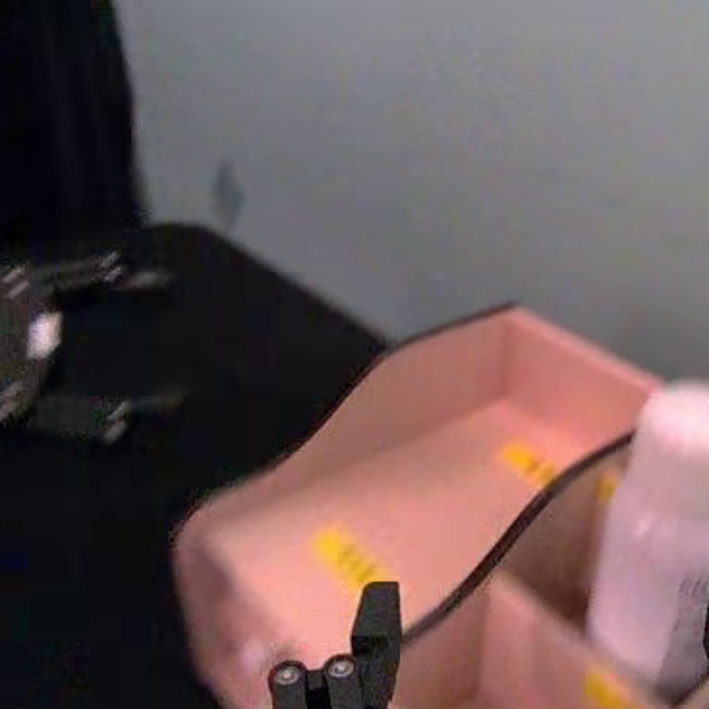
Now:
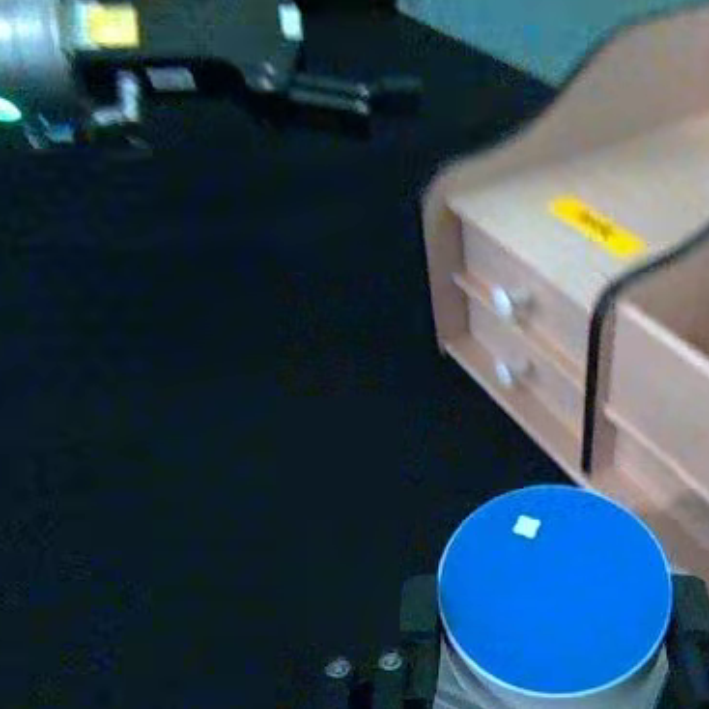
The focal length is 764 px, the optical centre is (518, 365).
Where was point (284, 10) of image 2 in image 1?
[35, 323]
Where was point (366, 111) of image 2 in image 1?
[118, 435]
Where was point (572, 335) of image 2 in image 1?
hidden
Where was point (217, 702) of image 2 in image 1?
out of view
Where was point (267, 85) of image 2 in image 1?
[3, 418]
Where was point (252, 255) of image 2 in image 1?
[3, 549]
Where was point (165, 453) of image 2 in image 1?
out of view
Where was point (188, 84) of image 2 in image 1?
out of view
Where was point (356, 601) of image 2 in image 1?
out of view
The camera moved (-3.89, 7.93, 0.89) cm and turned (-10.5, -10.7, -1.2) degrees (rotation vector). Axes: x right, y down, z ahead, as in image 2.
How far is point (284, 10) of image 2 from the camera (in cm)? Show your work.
In image 1: (35, 323)
Lens distortion: small
Corrected for the turn = (35, 323) rotated by (10.5, 10.7, 1.2) degrees = (208, 182)
Parallax in y = 182 − 10 = 172 px
Pixels from centre = 182 − 365 = -183 px
Depth = (focal length × move down − pixels from centre × move ahead) ÷ parallax = (764 × 7.93 − (-183) × 0.89) ÷ 172 = (6058.52 − (-162.87)) ÷ 172 = 6221.39 ÷ 172 = 36.2 cm
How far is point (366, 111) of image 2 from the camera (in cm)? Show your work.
In image 1: (118, 435)
Lens distortion: small
Corrected for the turn = (118, 435) rotated by (10.5, 10.7, 1.2) degrees = (285, 288)
Parallax in y = 288 − 111 = 177 px
Pixels from centre = 288 − 365 = -77 px
Depth = (focal length × move down − pixels from centre × move ahead) ÷ parallax = (764 × 7.93 − (-77) × 0.89) ÷ 177 = (6058.52 − (-68.53)) ÷ 177 = 6127.05 ÷ 177 = 34.6 cm
